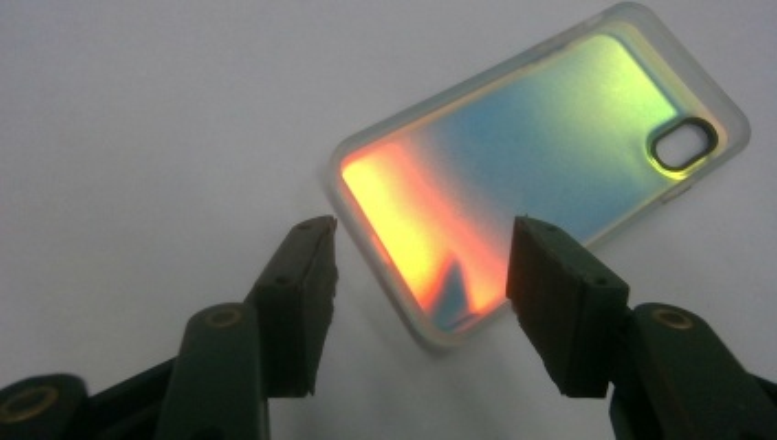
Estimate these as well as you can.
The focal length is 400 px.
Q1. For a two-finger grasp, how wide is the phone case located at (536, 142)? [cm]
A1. 7.5 centimetres

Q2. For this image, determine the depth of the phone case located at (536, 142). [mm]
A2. 150 millimetres

